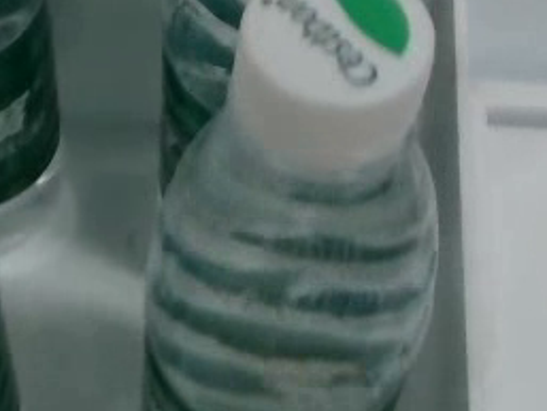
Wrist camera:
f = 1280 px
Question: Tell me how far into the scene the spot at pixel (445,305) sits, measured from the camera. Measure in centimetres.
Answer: 33.1 centimeters.

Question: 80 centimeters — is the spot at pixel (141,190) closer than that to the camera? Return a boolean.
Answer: True

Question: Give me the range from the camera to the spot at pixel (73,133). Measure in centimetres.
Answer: 42.5 centimeters.

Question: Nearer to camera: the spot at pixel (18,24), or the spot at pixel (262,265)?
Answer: The spot at pixel (262,265).

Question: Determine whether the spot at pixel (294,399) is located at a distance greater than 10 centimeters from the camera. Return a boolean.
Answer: True

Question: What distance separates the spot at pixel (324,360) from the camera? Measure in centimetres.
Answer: 24.8 centimeters.

